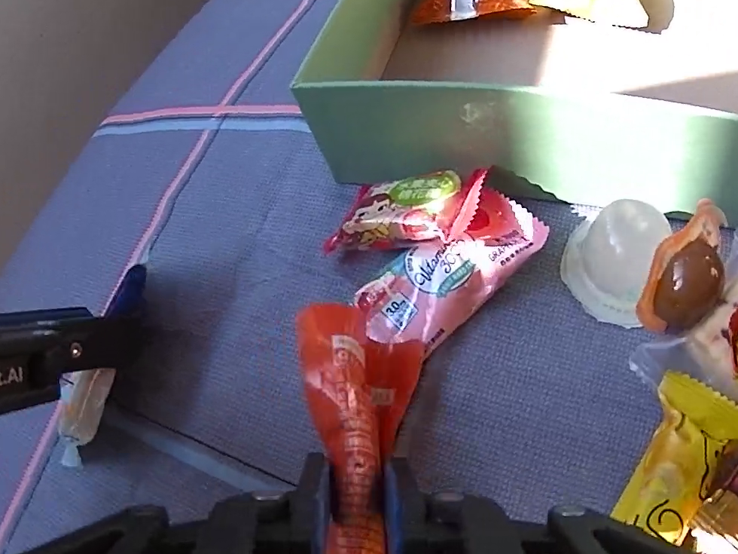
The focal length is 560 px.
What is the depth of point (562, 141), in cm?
17.7
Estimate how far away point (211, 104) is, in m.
0.303
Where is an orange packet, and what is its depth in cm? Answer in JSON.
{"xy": [361, 384], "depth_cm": 14.3}
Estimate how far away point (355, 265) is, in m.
0.223
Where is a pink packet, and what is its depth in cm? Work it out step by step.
Position in the image: (432, 289)
Edges: (421, 243), (480, 305)
Size in the image = √((480 - 421)² + (305 - 243)²) = 86 px
Physical size ≈ 3.1 cm
Distance from the camera = focal length · physical size / size in the image = 560 · 3.1 / 86 = 20.2 cm
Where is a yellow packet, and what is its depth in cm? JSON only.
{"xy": [666, 489], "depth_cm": 13.9}
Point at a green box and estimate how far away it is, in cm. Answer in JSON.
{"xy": [591, 149], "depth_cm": 17.6}
